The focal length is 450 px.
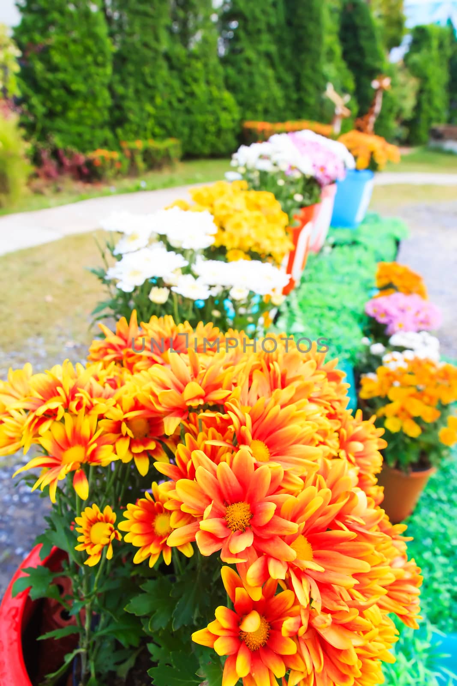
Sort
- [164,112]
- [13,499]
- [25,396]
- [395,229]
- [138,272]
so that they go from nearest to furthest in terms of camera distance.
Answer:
[25,396] < [138,272] < [13,499] < [395,229] < [164,112]

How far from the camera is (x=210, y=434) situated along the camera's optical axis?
705 millimetres

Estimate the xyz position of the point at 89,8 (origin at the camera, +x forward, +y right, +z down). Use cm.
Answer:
(631, -195, -467)

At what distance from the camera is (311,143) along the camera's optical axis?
3.29m

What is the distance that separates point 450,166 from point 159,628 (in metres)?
14.2

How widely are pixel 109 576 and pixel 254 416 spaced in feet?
1.99

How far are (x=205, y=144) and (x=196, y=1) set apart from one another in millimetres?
2466

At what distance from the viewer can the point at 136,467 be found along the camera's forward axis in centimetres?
102

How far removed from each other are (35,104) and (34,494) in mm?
6300

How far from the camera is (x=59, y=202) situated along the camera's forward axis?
19.6 ft

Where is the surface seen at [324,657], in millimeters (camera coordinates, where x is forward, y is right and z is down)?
(570, 122, 397)

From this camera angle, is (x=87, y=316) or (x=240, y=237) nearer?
(x=240, y=237)

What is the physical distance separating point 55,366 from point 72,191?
6.47m

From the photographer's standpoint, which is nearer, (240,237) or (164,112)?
(240,237)

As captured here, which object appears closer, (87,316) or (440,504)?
(440,504)

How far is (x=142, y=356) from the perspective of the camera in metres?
0.97

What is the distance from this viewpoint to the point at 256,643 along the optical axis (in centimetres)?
56

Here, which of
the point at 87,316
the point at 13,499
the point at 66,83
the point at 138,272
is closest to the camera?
the point at 138,272

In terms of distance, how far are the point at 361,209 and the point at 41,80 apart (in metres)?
5.05

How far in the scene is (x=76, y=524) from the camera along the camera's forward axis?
0.98m

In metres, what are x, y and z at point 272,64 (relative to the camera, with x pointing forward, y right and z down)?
(10.38, 1.01, -6.39)

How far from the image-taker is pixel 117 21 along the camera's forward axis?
7281mm

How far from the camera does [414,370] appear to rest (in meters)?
2.00
